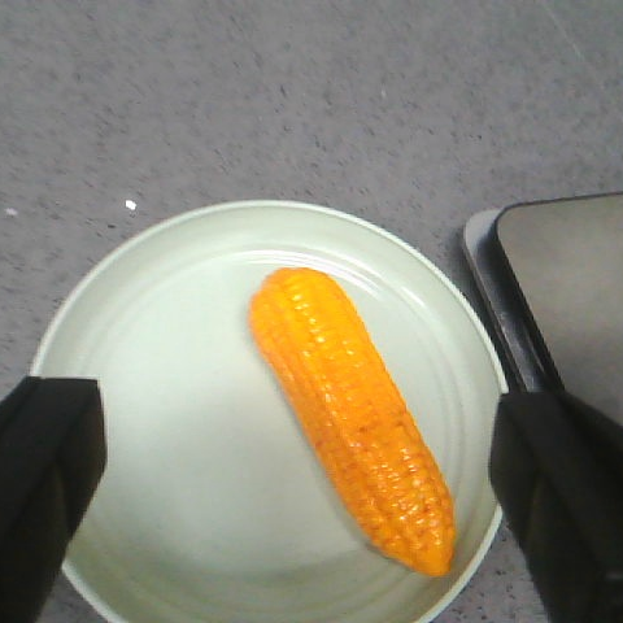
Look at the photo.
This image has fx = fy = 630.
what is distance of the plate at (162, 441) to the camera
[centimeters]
26.6 cm
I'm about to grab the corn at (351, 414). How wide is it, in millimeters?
42 mm
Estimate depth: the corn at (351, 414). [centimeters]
24.8 cm
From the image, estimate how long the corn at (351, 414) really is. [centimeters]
13.4 cm
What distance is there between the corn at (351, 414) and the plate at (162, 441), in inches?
3.2 in
